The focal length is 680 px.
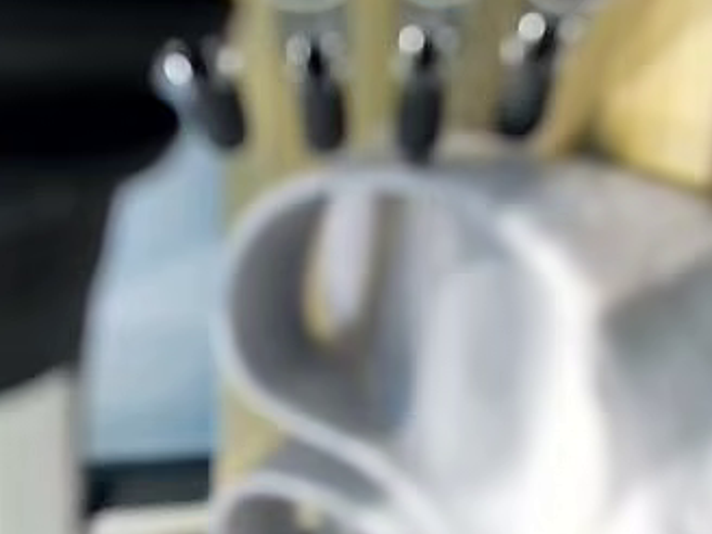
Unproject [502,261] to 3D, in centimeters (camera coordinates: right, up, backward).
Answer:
(3.6, 0.1, -16.5)

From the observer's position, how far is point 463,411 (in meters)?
0.18

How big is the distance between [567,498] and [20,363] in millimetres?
122

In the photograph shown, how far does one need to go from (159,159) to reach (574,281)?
0.09m

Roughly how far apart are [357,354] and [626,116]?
0.11 meters

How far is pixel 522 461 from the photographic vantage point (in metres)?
0.17

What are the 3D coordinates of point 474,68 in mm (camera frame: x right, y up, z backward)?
(34, 57, -195)

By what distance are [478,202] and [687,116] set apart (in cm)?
7.0

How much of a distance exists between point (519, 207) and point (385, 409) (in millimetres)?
84

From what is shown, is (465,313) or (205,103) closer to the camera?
(205,103)

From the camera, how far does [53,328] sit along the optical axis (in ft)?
0.32

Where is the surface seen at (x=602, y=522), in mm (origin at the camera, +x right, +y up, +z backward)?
(57, -59, -155)

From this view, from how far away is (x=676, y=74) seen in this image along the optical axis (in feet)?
0.60

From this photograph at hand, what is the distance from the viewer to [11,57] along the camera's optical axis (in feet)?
0.21

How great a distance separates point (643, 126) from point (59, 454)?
169mm

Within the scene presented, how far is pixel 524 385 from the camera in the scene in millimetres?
168

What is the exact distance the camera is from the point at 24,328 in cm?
9.4

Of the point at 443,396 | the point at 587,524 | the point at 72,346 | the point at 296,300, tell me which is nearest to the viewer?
the point at 72,346

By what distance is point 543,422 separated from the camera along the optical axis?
0.16 m

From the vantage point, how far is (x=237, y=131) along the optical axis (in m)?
0.13

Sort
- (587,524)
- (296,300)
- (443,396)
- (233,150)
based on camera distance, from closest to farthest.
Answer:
(233,150) < (587,524) < (443,396) < (296,300)

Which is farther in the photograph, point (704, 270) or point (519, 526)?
point (519, 526)

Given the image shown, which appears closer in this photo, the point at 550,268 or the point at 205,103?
the point at 205,103
